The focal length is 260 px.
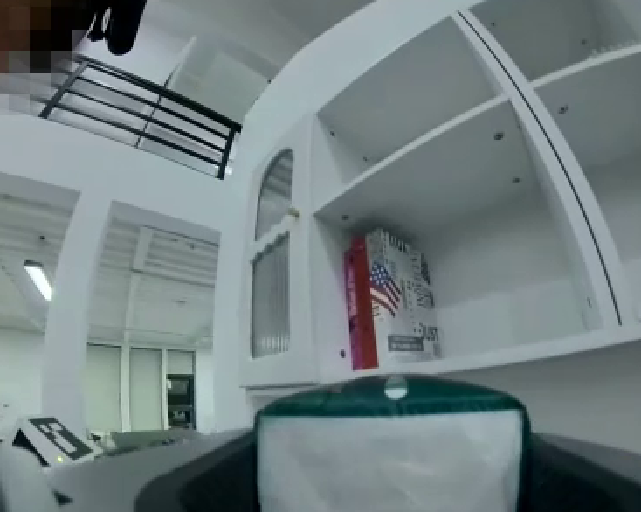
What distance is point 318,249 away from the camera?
0.520 metres

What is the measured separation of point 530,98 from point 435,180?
20.7cm

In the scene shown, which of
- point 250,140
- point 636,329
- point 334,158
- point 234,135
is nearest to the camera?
point 636,329

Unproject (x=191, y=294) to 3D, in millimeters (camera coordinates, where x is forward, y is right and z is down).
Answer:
(3812, -1871, 494)

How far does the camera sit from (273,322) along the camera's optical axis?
552 mm

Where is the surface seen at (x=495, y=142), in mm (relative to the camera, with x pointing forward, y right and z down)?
(343, 254, -189)

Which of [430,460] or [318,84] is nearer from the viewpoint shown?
[430,460]

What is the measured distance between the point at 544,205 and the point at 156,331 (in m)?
6.238

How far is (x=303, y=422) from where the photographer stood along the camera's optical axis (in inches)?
2.64

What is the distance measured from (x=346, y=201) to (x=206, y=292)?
11.385 feet

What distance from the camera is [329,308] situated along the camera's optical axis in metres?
0.481

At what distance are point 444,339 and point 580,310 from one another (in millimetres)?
274

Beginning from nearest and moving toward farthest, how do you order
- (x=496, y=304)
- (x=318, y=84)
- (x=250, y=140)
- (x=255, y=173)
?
1. (x=496, y=304)
2. (x=255, y=173)
3. (x=318, y=84)
4. (x=250, y=140)

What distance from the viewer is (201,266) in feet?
9.551

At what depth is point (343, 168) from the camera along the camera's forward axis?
2.230 ft

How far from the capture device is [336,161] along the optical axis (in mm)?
672

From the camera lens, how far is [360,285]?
0.489m

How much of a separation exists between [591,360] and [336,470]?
0.485 metres

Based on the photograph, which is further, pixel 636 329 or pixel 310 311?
pixel 310 311

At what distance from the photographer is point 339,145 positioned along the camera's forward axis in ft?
2.322

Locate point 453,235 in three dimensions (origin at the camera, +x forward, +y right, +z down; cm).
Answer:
(53.8, 28.8, -5.5)

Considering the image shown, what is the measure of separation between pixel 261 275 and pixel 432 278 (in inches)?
15.75
